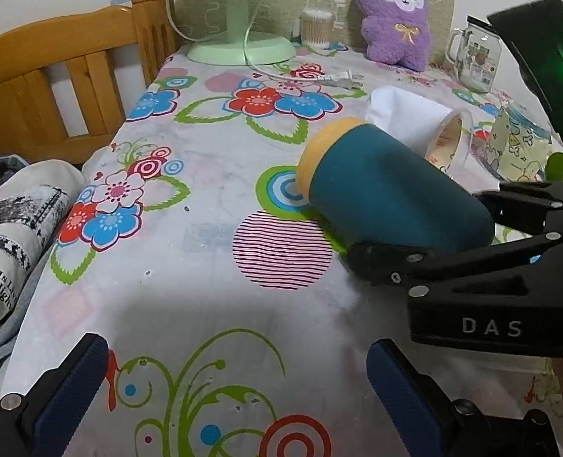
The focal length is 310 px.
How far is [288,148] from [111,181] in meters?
0.144

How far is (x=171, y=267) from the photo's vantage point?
164mm

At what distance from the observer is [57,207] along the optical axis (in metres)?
0.362

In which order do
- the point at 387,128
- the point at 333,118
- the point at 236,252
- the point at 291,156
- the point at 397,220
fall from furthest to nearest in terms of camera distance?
the point at 333,118 → the point at 291,156 → the point at 387,128 → the point at 236,252 → the point at 397,220

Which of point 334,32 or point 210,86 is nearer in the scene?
point 210,86

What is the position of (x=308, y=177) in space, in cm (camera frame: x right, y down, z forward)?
(1.5, -2.9, 17.4)

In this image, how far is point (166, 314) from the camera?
144 millimetres

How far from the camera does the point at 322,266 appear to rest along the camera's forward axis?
0.173m

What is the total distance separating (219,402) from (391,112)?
0.665 feet

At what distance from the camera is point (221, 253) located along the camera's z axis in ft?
0.572

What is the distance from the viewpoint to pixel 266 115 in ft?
0.962

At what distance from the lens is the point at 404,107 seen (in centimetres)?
19.1

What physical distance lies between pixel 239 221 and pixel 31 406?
0.155 meters

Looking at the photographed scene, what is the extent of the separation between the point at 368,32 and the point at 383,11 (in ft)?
0.167

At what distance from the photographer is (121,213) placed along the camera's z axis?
0.623ft

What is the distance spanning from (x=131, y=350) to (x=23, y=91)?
70.5cm

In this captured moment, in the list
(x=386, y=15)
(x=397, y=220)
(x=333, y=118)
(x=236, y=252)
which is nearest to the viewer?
(x=397, y=220)

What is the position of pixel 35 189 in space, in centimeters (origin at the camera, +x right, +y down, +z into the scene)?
(-36.4, -6.6, 35.6)

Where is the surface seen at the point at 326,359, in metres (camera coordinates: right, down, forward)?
(0.023, 0.061, 0.136)

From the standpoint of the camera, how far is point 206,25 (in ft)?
1.608

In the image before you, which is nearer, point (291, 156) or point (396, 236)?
point (396, 236)

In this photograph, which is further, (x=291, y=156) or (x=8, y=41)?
(x=8, y=41)

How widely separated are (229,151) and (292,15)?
437 millimetres
